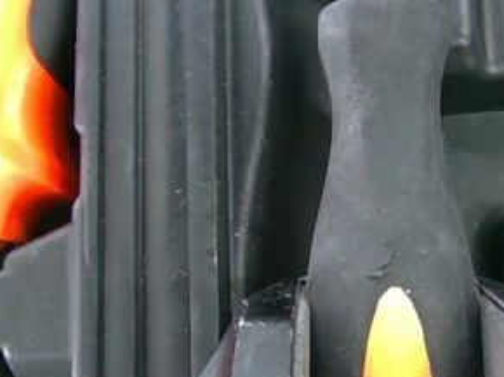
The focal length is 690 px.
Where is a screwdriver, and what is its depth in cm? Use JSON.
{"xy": [395, 370], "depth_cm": 7.6}
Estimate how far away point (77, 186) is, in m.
0.104
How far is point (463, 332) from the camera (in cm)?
7.9
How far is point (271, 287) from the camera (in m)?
0.097
